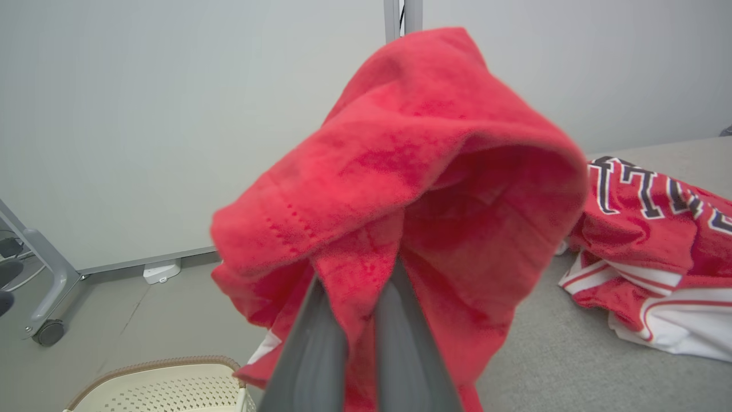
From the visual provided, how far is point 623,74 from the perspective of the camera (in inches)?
26.25

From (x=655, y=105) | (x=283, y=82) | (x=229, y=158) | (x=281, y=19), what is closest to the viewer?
(x=281, y=19)

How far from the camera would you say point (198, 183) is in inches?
26.76

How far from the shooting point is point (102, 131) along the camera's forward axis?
57.9cm

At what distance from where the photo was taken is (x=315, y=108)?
2.046ft

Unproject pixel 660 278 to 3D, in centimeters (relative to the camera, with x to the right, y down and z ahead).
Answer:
(21.0, 5.3, 18.5)

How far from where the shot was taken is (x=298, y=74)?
58.0cm

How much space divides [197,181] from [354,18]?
0.512 meters

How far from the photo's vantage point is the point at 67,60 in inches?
19.53

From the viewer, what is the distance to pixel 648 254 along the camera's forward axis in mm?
185

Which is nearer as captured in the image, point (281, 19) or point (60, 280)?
point (281, 19)

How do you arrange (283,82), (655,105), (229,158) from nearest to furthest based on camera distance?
(283,82)
(229,158)
(655,105)

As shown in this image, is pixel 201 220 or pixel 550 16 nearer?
pixel 550 16

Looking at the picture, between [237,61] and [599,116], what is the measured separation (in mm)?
912

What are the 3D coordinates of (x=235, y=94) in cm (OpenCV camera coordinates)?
(-26.7, -23.0, 58.1)

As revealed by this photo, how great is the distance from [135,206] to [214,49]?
446 millimetres

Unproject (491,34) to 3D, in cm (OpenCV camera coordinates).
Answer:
(27.4, -36.2, 58.3)

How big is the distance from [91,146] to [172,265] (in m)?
0.386

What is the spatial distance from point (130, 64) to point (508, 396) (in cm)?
76.4

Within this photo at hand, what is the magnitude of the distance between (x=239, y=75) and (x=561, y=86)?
749mm

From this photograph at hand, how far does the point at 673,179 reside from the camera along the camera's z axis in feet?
0.707

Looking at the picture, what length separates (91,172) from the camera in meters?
0.622

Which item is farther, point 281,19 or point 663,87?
point 663,87
